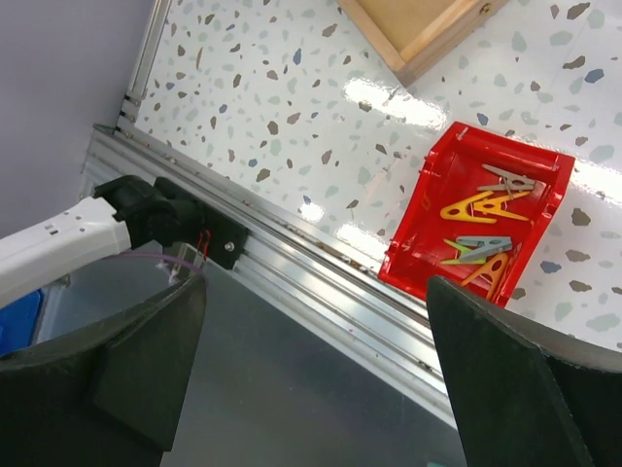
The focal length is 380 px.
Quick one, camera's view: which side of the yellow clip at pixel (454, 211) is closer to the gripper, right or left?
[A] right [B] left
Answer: [B] left
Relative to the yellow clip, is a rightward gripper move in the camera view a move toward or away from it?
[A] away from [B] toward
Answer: [B] toward
